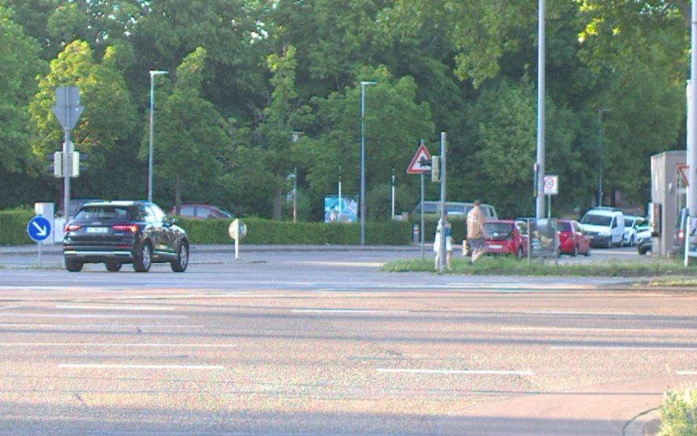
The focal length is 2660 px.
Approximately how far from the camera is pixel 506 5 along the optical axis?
7097 cm

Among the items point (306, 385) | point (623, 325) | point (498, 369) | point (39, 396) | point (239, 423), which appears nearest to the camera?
point (239, 423)

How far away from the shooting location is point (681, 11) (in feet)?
245

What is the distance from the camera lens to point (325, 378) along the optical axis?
24.1 meters

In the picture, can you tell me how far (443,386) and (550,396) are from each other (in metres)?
1.28

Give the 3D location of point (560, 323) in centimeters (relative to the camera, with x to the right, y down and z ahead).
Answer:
(260, 128, 3261)

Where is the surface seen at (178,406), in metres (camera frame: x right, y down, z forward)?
(-1.33, 1.47, 20.79)

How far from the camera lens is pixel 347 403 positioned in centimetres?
2165

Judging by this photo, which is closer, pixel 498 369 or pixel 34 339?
pixel 498 369

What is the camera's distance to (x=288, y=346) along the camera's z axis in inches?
1100

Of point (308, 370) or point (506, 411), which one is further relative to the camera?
point (308, 370)

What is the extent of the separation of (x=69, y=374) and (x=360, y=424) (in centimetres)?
504

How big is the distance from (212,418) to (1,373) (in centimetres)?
475

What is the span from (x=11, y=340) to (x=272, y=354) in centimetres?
319

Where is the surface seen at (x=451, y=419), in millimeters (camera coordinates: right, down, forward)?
(791, 1531, 20391)

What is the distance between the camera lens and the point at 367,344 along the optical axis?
94.0 feet

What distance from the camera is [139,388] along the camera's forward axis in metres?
22.7

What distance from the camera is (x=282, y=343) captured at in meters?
28.6

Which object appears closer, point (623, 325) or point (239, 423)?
point (239, 423)

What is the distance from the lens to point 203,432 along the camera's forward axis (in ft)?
61.3

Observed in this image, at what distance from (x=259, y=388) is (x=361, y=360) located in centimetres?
364

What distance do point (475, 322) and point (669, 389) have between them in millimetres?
8646

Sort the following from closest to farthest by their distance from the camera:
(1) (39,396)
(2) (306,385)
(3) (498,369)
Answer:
(1) (39,396) < (2) (306,385) < (3) (498,369)
